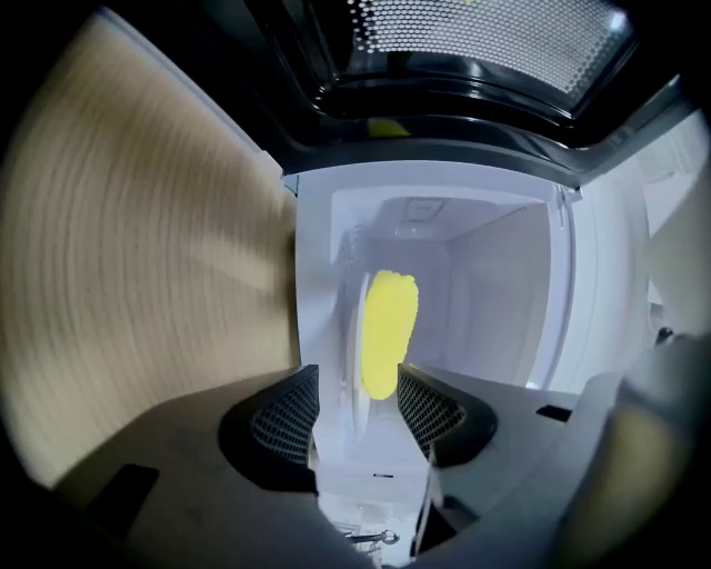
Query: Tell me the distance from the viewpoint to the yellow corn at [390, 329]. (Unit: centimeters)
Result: It's about 11.4 cm away.
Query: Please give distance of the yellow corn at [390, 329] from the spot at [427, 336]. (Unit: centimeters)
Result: It's about 26.3 cm.
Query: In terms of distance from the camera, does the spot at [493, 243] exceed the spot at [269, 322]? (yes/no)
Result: yes
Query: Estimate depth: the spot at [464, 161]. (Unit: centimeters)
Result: 7.9 cm, roughly.
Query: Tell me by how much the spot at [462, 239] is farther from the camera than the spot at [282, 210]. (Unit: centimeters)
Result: It's 15.4 cm farther away.
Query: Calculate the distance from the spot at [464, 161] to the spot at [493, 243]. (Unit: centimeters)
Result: It's about 15.9 cm.
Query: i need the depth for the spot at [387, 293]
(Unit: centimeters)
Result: About 11.3 cm.
